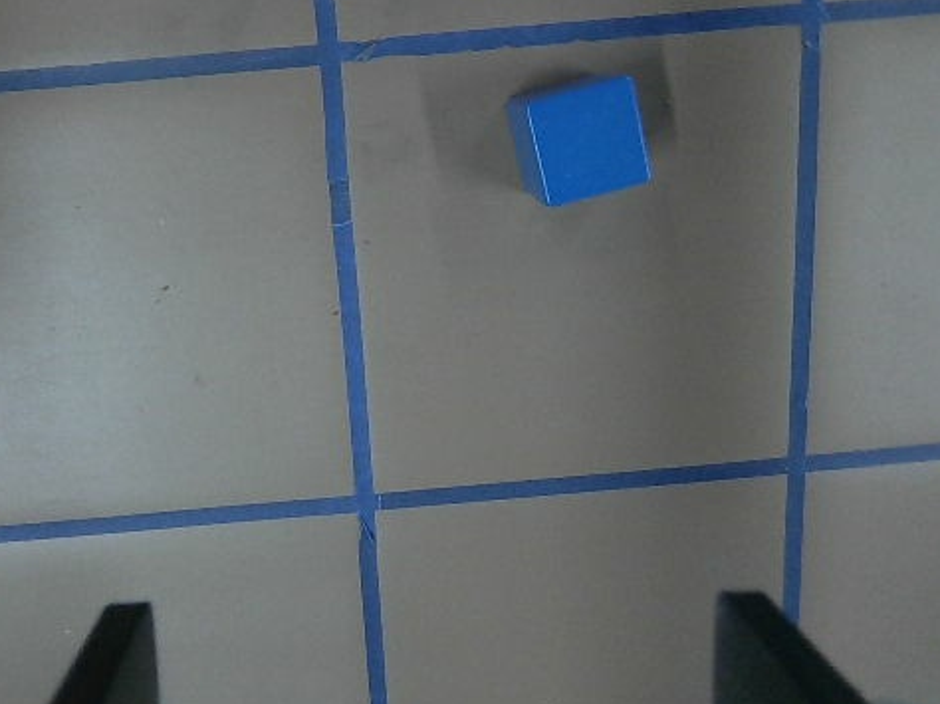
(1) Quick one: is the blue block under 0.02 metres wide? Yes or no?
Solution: no
